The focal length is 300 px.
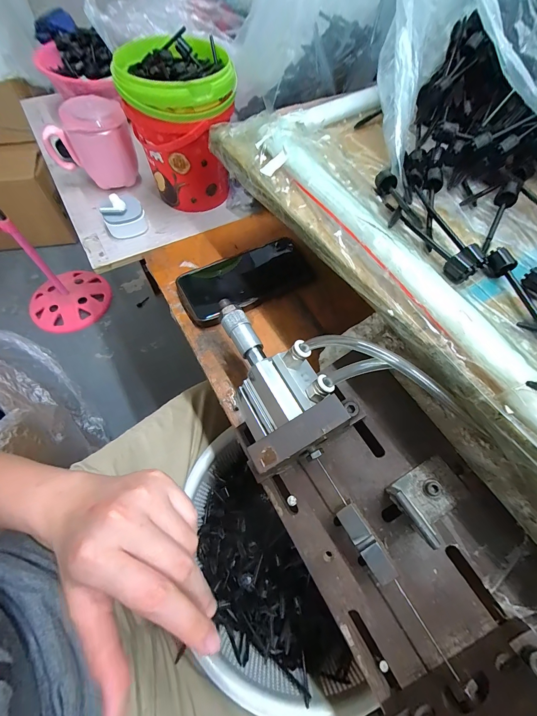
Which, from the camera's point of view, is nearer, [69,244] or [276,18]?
[276,18]

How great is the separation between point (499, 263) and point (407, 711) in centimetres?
29.1

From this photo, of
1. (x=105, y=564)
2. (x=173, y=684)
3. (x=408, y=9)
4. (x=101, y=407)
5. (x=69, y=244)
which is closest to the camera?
(x=105, y=564)

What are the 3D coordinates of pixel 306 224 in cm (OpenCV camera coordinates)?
(3.0, -10.8, 24.4)

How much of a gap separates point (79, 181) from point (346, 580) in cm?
61.1

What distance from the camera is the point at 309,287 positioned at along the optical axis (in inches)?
15.33

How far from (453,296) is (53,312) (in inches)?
54.35

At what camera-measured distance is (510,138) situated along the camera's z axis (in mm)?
254

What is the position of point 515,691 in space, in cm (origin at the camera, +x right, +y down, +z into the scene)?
(12.7, 17.1, 15.4)

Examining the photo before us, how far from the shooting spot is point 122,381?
1132mm

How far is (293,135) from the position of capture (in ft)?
0.895

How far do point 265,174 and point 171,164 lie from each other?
18.4cm

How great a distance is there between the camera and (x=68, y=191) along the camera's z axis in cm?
46.6

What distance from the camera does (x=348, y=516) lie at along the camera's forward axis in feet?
0.689

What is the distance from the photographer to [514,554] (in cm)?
20.7

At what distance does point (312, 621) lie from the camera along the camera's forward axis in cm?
37.5

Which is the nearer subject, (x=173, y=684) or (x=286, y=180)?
(x=286, y=180)

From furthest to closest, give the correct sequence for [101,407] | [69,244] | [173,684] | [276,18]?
[69,244] → [101,407] → [276,18] → [173,684]

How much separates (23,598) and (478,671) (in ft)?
1.144

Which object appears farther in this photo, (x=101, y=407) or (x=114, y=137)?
(x=101, y=407)

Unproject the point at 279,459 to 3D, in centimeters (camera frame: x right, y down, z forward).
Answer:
(0.7, 6.6, 19.6)

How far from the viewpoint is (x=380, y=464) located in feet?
0.801

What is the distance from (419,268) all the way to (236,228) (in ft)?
0.978
